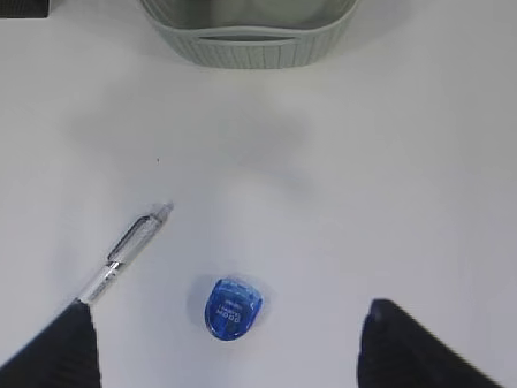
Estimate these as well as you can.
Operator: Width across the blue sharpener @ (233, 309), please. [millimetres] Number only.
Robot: 37
